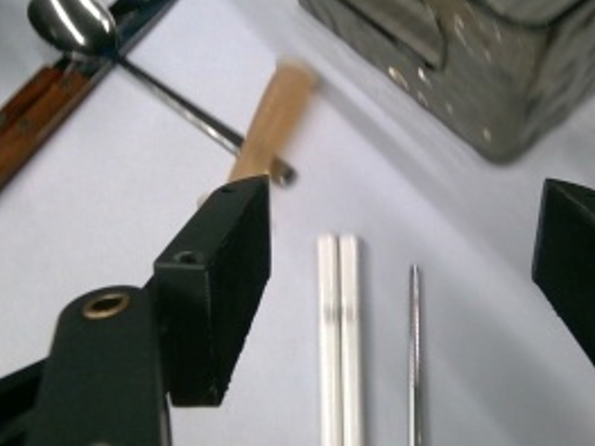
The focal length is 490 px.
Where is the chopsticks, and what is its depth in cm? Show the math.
Position in the image: (340, 345)
Edge pixels: (319, 340), (359, 339)
Size in pixels = sqrt((359 - 319)^2 + (340 - 339)^2) = 40 px
Real size ≈ 1.4 cm
Distance = focal length * real size / size in pixels = 490 * 1.4 / 40 = 17.1 cm
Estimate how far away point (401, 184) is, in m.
0.200
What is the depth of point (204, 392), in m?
0.068
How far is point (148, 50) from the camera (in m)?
0.267
